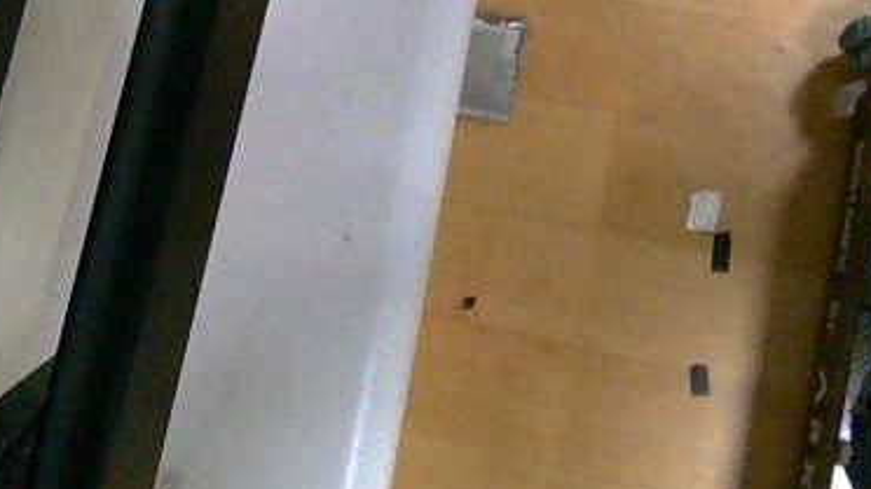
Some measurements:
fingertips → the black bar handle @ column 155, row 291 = 3.7 centimeters.
